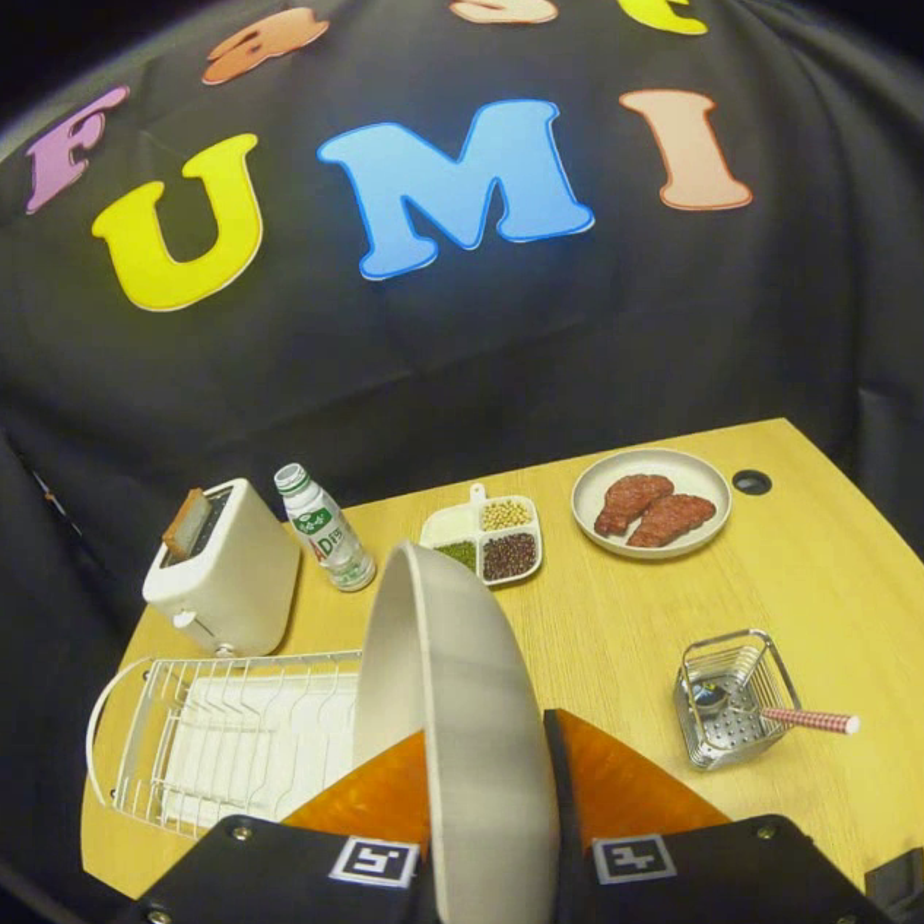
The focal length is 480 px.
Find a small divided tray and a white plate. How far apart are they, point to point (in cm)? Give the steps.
Small divided tray: pixel (479, 523), depth ≈ 65.4 cm
White plate: pixel (694, 476), depth ≈ 62.9 cm
Offset in the image plane ≈ 30.7 cm
Depth offset = 65.4 - 62.9 = 2.5 cm
Total distance = √(offset in the image plane² + depth offset²) = √(30.7² + 2.5²) = 30.8 cm
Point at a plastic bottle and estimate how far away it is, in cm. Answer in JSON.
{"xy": [330, 537], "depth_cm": 54.5}
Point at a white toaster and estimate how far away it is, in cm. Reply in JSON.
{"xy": [219, 593], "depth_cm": 45.5}
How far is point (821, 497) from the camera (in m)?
0.567
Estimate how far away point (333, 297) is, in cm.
58.1
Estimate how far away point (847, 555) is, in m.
0.481
